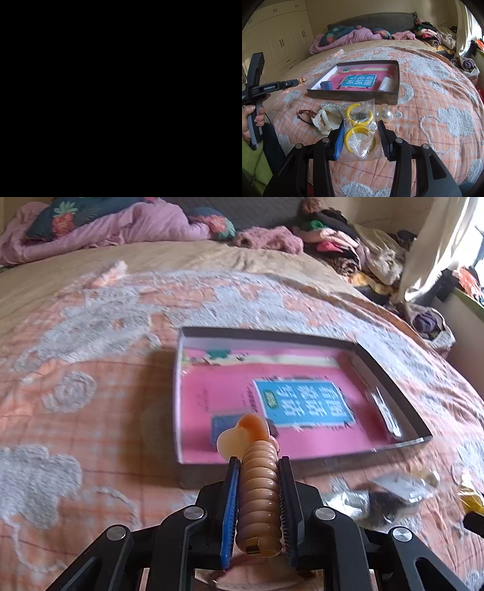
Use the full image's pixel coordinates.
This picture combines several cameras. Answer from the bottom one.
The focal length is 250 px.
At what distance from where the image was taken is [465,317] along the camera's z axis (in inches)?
48.36

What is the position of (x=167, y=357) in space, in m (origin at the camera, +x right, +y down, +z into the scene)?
(-0.104, -0.051, 0.342)

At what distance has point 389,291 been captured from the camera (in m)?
1.497

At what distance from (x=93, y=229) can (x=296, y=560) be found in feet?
5.002

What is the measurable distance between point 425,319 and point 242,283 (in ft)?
4.395

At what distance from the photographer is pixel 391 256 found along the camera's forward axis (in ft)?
4.494

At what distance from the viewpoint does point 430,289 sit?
1.406m

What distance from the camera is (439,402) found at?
0.386 meters

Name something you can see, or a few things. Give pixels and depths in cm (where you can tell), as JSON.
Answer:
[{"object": "quilt", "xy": [52, 398], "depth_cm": 25.4}, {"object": "box", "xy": [393, 385], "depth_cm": 33.1}, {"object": "ribbed amber bracelet", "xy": [260, 496]}]

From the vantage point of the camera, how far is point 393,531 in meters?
0.060

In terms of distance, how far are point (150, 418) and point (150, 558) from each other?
209mm

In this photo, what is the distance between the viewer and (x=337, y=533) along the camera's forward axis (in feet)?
0.211

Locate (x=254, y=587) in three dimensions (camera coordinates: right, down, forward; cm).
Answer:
(0.7, 14.8, 15.2)

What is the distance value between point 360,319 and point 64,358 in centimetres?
70.0

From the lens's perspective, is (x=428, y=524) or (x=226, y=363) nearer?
(x=428, y=524)

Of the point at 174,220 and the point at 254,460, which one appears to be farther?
the point at 174,220

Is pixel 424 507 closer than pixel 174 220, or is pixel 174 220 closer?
pixel 424 507

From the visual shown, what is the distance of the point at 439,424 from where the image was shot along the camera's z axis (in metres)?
0.328
